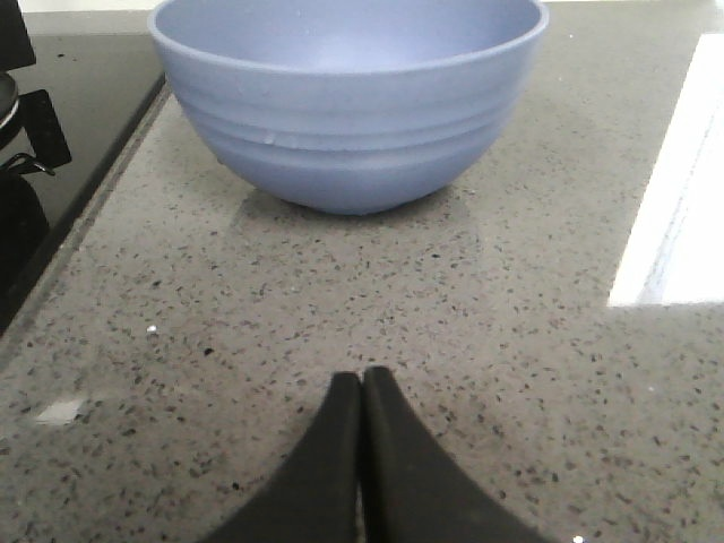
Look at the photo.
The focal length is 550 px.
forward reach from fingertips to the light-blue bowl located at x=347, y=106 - 77 millimetres
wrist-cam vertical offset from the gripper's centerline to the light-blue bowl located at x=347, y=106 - up 55 millimetres
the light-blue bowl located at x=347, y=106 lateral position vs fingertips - left 5 millimetres
